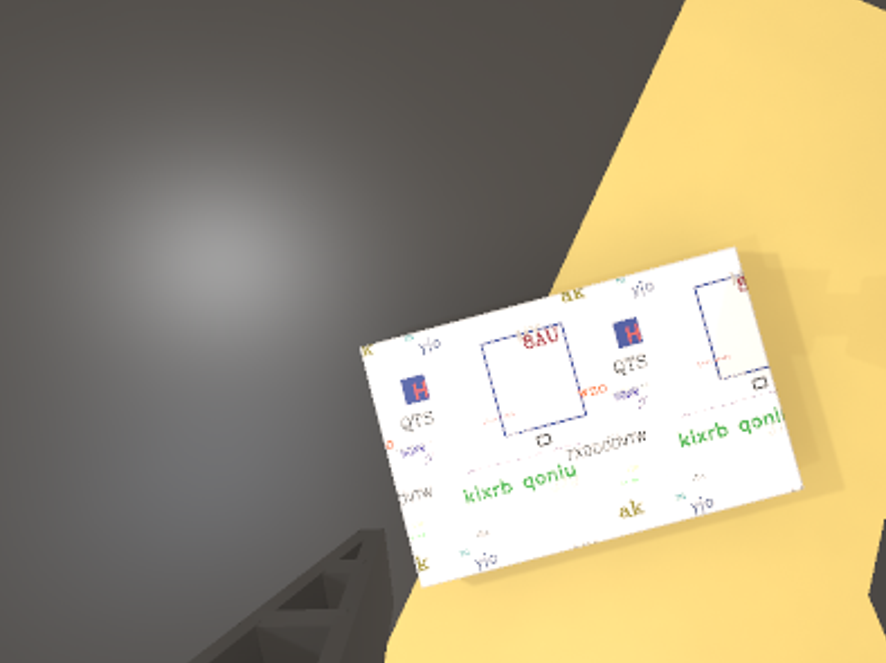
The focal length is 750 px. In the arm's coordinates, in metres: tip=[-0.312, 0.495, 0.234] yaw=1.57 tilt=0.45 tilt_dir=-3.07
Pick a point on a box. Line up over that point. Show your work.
Box: at (581, 416)
Spot straight below the gripper: (593, 416)
Gap right in the picture ≈ -0.005 m
Gap up in the picture ≈ 0.000 m
Picture right, in the arm's axes = (cos(yaw), sin(yaw)) = (cos(1.57), sin(1.57)) = (0.001, 1.000)
Picture up, in the arm's axes = (-sin(yaw), cos(yaw)) = (-1.000, 0.001)
Move = gap right × picture right + gap up × picture up = -0.005 × (0.001, 1.000) + 0.000 × (-1.000, 0.001) = (0.000, -0.005) m
New position = tip + move = (-0.312, 0.495) + (0.000, -0.005) = (-0.312, 0.490) m
Distance to move = √(0.000² + (-0.005)²) = 0.005 m
Lined up to begin with (within 0.02 m)? 0.005 < 0.02, so yes
